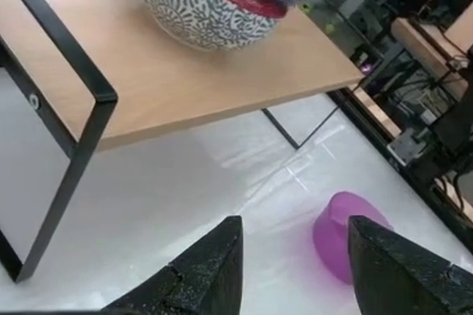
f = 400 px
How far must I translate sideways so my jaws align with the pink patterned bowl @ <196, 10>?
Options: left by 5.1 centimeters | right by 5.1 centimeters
left by 5.1 centimeters
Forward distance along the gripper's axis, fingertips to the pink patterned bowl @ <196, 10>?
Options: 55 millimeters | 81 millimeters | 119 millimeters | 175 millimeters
175 millimeters
